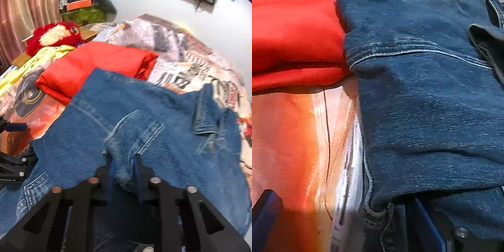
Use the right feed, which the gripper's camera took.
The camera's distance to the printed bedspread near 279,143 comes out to 13.0 cm.
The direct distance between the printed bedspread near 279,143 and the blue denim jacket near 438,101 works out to 11.2 cm.
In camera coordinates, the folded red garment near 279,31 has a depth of 13.4 cm.
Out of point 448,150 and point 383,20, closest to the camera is point 448,150.
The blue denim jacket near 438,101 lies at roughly 10.9 cm from the camera.
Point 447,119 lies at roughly 10.6 cm from the camera.
